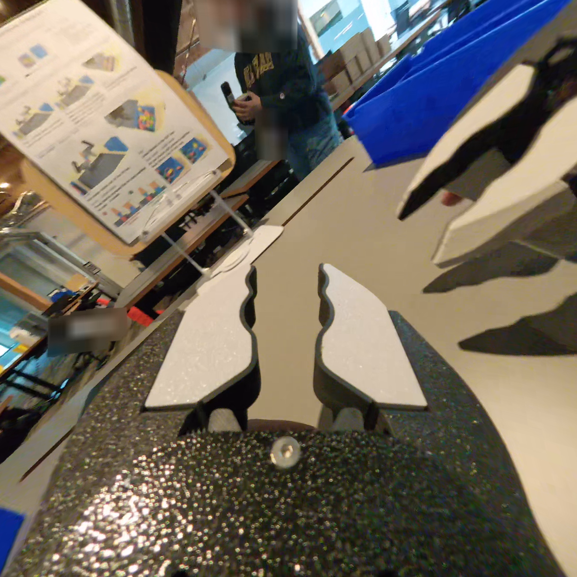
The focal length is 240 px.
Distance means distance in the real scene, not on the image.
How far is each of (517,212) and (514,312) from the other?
86mm

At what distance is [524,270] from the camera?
0.553 ft

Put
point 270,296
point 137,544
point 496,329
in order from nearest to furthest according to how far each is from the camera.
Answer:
point 137,544, point 496,329, point 270,296

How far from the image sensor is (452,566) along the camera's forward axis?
37 mm

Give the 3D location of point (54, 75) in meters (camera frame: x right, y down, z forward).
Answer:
(-0.431, -0.393, 0.446)

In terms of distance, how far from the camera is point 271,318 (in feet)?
1.022

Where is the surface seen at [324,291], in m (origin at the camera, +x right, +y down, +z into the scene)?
(0.016, 0.001, 0.106)

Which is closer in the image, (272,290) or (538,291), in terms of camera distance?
(538,291)

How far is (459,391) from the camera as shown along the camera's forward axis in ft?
0.218

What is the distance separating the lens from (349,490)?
45mm

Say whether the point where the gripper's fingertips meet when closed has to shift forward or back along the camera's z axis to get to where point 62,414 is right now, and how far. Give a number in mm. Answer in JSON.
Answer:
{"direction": "forward", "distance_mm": 387}

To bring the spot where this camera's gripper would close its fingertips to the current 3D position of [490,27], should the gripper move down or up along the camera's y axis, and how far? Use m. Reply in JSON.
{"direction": "up", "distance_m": 0.384}

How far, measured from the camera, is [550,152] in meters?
0.098

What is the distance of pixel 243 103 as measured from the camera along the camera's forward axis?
3.693 feet

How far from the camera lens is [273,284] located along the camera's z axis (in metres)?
0.374

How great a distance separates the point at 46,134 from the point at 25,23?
0.739ft

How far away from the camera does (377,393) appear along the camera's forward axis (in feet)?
0.216

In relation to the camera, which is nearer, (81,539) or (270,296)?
(81,539)

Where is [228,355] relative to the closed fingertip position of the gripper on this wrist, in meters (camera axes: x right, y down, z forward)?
(-0.019, 0.031, -0.068)

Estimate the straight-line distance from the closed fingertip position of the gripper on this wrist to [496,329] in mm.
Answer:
138

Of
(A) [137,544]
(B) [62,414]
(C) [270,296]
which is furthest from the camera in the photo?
(B) [62,414]

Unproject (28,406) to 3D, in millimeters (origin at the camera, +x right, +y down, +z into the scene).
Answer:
(-4182, 1889, 3888)

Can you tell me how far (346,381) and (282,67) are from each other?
150.0cm

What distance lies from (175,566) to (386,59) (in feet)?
9.541

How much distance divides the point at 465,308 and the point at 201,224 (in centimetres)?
211.2

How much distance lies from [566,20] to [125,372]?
238 millimetres

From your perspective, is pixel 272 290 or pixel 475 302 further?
pixel 272 290
